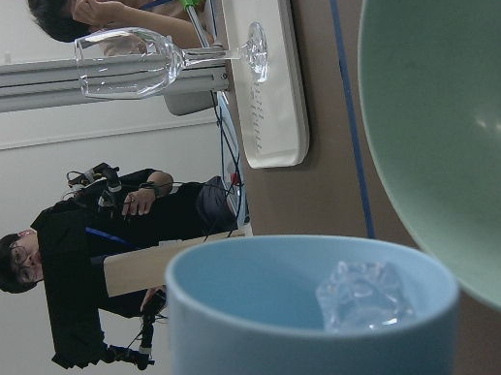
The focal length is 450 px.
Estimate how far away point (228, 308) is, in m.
0.16
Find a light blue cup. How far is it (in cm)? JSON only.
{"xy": [222, 336], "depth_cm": 10.3}
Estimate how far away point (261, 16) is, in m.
0.50
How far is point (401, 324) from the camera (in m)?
0.11
